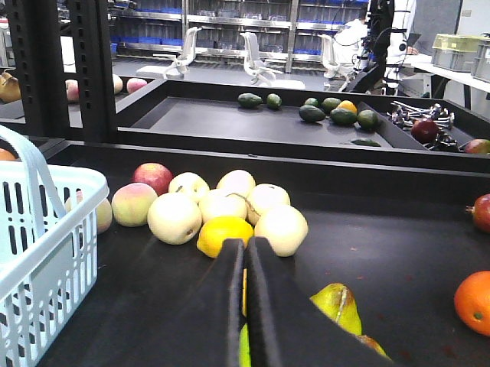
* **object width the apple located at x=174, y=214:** 3.2 inches
